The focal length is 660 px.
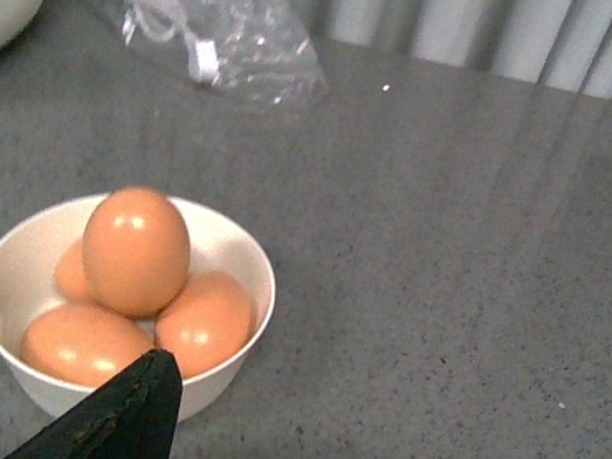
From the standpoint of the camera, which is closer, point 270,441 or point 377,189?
point 270,441

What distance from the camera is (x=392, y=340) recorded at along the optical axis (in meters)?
0.346

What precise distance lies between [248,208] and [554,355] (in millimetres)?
203

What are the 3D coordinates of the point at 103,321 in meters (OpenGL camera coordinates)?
(-0.080, -0.037, -0.274)

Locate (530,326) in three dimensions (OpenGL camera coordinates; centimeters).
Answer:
(13.1, -5.7, -37.4)

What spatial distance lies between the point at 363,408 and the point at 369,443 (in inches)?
0.75

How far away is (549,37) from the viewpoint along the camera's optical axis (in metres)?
0.661

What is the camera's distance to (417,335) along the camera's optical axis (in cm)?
35.2

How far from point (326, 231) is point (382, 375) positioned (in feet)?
0.376

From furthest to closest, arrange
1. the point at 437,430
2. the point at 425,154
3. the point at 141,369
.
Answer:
the point at 425,154 → the point at 437,430 → the point at 141,369

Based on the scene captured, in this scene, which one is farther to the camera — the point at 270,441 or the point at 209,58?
the point at 209,58

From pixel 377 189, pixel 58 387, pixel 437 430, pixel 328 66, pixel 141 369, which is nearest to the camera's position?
pixel 141 369

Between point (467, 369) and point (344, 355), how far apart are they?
0.215ft

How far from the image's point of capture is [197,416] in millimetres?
292

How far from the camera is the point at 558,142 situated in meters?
0.574

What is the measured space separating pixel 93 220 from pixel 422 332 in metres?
0.179

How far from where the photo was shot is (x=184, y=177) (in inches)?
16.98

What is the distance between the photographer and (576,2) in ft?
2.093

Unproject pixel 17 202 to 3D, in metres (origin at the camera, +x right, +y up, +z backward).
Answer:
(-0.159, 0.015, -0.385)

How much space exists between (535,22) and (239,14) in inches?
12.37

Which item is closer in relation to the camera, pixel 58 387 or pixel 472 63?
pixel 58 387

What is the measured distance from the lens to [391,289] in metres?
0.378

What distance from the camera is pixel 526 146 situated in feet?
1.841
